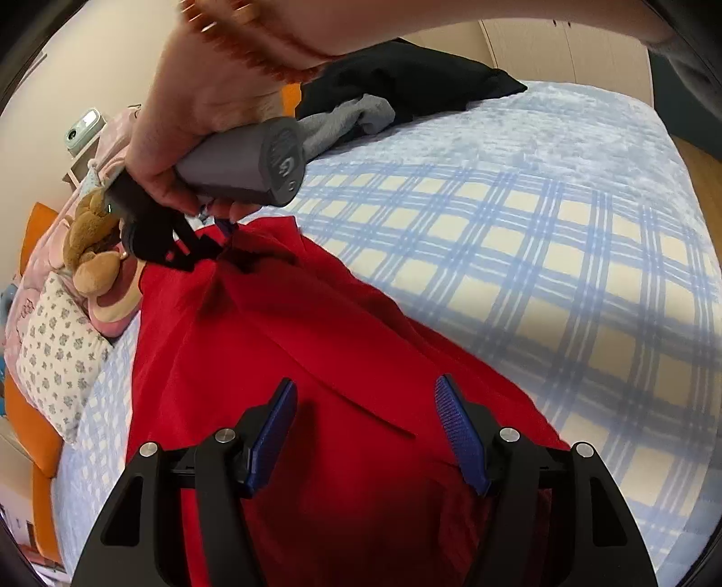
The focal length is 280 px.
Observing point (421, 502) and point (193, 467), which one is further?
point (421, 502)

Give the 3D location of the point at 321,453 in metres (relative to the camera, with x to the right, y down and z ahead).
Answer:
(-0.019, 0.064, 0.113)

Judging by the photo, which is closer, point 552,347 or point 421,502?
point 421,502

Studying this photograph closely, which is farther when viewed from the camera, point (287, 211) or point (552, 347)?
point (287, 211)

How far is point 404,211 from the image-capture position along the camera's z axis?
251mm

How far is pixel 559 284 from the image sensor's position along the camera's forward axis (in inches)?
5.71

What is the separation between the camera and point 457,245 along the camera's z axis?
0.653 feet

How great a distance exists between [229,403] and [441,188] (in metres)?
0.26

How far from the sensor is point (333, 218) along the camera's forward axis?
29.6cm

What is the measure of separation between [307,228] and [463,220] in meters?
0.18

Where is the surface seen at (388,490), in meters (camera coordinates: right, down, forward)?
(0.010, 0.074, 0.098)

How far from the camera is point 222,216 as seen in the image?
15.2cm

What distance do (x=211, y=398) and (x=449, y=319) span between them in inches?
6.17

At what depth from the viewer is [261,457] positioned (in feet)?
0.23

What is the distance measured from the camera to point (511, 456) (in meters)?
0.06

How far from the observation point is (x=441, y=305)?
0.18m

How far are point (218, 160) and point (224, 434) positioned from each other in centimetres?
11.3
